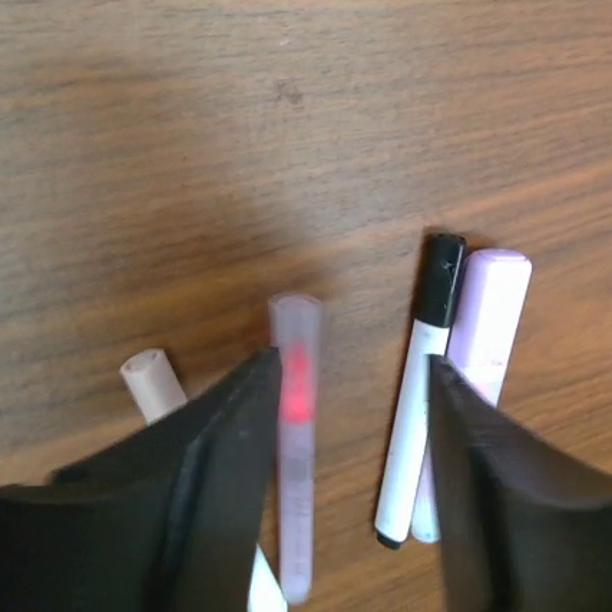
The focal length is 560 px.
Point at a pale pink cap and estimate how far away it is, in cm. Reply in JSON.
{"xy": [148, 374], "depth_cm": 15.5}
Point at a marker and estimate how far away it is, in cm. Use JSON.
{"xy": [445, 250], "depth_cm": 18.2}
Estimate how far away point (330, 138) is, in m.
0.164
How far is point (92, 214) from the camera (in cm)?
14.4
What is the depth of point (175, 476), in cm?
7.3
